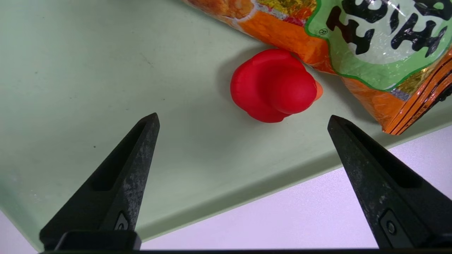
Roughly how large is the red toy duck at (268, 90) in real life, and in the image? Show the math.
Physical size ≈ 4.4 cm
Edge pixels: (245, 111), (301, 63)
Size in the image = sqrt((301 - 245)^2 + (111 - 63)^2) = 74 px
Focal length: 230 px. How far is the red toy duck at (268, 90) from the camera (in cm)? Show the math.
Distance = focal length * physical size / size in the image = 230 * 4.4 / 74 = 13.7 cm
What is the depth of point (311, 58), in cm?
13.6
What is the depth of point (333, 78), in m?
0.158
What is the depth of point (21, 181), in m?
0.184
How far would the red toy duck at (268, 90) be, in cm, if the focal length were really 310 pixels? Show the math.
Distance = focal length * physical size / size in the image = 310 * 4.4 / 74 = 18.4 cm
